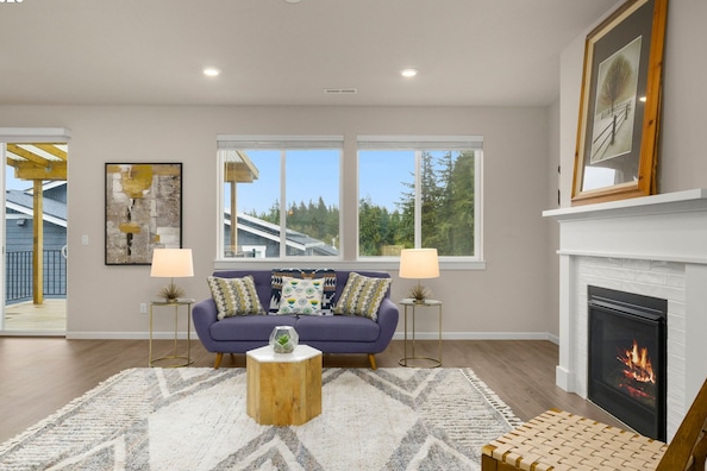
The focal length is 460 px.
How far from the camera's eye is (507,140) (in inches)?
213

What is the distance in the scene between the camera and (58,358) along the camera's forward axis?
14.5 ft

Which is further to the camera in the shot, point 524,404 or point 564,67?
point 564,67

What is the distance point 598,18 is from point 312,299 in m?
3.22

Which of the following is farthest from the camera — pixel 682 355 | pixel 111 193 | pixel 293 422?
pixel 111 193

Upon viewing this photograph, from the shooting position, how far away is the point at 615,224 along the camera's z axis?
2.92 meters

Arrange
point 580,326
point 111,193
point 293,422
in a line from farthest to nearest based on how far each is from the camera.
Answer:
point 111,193 > point 580,326 > point 293,422

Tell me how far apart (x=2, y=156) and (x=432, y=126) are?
5.14 meters

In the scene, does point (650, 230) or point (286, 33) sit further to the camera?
point (286, 33)

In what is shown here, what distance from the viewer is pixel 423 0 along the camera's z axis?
3.02 meters

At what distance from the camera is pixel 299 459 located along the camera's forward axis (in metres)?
2.33

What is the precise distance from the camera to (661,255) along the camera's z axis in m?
2.48

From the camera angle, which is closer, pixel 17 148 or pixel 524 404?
pixel 524 404

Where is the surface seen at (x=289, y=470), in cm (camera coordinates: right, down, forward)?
(-31, 115, 223)

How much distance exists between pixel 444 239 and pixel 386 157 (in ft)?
3.98

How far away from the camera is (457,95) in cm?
500

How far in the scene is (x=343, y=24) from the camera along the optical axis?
11.0 feet

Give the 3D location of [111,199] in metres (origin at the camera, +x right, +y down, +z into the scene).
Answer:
(-2.85, -0.43, 5.37)

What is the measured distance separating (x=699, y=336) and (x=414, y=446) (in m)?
1.51

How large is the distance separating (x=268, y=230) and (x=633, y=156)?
12.8ft

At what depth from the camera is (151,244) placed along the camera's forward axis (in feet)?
17.6

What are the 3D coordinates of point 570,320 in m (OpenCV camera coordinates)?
(1.66, 0.65, 3.52)

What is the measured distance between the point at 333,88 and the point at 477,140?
6.05ft
